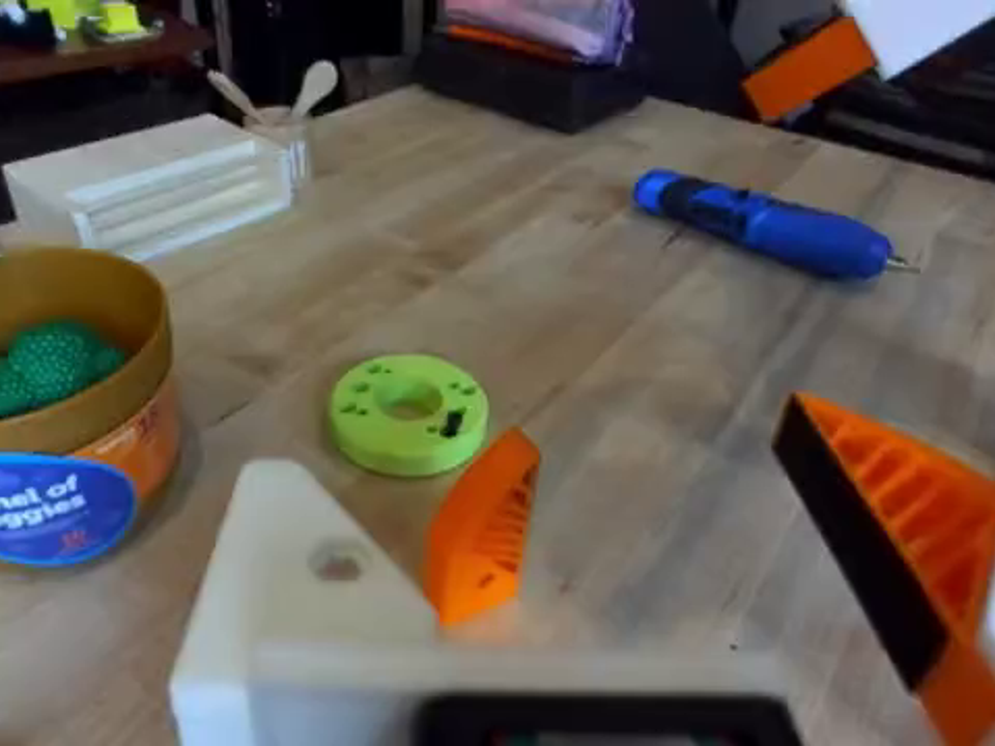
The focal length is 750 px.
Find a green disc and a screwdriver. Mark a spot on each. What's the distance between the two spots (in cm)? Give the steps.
Green disc: at (409, 405), depth ~ 43.6 cm
Screwdriver: at (815, 239), depth ~ 57.8 cm
Offset in the image plane ~ 33.0 cm
Depth offset = 57.8 - 43.6 = 14.2 cm
Straight-line distance = sqrt(offset in the image plane**2 + depth offset**2) = sqrt(33.0**2 + 14.2**2) = 35.9 cm
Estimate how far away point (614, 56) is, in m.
0.805
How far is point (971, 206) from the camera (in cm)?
71.4
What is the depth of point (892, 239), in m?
0.651
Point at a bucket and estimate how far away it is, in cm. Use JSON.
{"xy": [27, 488], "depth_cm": 29.3}
